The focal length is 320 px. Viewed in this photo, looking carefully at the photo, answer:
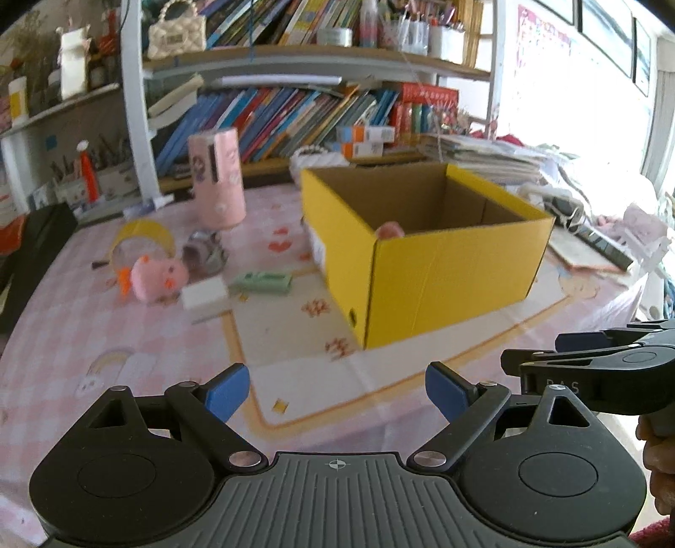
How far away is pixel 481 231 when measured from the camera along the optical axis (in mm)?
253

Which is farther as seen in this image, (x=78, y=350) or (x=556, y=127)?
(x=556, y=127)

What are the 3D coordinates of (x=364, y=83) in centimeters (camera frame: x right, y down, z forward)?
(7.0, -57.4, 73.3)

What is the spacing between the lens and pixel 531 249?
30.2 cm

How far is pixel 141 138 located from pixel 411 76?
862mm

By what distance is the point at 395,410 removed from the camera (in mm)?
243

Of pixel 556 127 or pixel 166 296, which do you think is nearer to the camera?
pixel 166 296

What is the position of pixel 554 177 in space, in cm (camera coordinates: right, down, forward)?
(58.2, -30.8, 66.7)

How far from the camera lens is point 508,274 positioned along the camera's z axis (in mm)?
310

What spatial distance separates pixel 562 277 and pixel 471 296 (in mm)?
245

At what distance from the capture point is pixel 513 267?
1.002 feet

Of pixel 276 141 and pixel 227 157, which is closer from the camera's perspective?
pixel 227 157

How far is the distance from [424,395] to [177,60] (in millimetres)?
699

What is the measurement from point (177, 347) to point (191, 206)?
0.40 m

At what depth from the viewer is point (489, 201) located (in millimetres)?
385

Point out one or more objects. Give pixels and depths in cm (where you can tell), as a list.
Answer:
- pink cylinder [217, 177]: 43.9 cm
- pink plush [390, 230]
- pink toy [158, 280]: 32.6 cm
- white block [205, 295]: 31.7 cm

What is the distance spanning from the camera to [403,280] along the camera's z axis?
25.5 cm

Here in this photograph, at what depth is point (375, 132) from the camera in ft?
2.36
